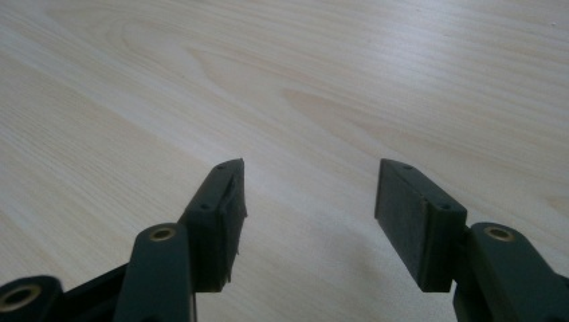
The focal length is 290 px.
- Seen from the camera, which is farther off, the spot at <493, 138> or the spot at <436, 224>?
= spot at <493, 138>
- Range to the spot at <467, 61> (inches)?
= 7.0
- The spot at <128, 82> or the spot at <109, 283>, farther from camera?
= spot at <128, 82>
